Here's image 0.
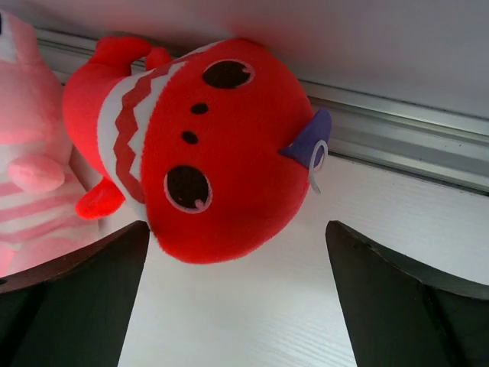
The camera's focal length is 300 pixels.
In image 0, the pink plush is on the left.
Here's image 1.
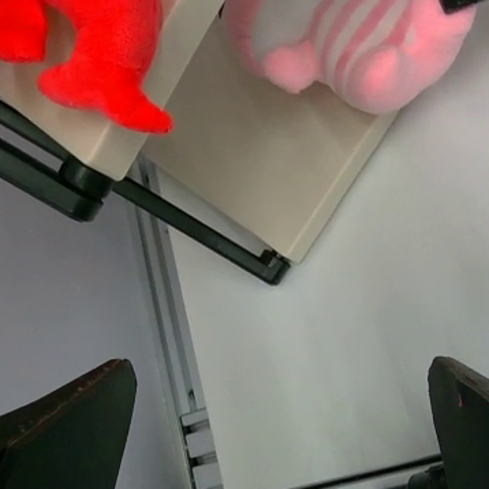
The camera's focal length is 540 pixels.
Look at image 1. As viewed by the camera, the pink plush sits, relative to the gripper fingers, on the right.
